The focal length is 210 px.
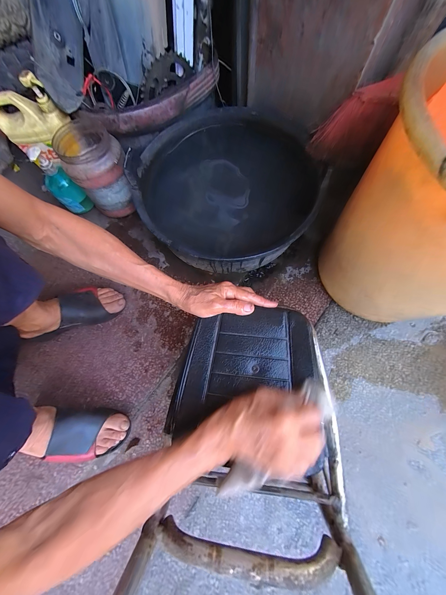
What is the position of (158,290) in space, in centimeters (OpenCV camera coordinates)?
(-10.3, -1.1, 32.9)

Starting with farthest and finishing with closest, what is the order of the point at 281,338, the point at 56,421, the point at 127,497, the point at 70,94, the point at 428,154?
the point at 70,94
the point at 56,421
the point at 281,338
the point at 127,497
the point at 428,154

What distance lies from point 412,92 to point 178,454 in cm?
45.3

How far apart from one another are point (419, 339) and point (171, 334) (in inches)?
22.23

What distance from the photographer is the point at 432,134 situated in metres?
0.184

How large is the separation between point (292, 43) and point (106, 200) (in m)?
0.517

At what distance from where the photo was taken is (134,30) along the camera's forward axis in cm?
40.6

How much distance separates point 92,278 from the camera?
0.543 m

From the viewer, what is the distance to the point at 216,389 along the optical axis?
312mm

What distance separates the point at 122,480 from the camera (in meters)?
0.222

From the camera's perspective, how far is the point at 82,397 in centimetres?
45.7

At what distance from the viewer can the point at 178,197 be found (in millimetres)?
548

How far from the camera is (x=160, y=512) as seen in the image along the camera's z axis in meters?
0.283

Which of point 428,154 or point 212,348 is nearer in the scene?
point 428,154

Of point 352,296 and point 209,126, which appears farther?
point 209,126

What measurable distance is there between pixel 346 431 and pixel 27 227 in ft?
2.081

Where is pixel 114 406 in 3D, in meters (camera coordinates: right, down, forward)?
(-0.234, 0.235, 0.448)

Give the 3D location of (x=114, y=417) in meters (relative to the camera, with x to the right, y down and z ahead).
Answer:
(-0.219, 0.242, 0.415)

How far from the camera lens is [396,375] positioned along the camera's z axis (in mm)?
450

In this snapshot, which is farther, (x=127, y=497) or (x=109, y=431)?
(x=109, y=431)

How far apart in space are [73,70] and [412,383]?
3.303ft

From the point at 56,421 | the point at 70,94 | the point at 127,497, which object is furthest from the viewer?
the point at 70,94

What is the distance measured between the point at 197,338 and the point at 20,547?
248mm
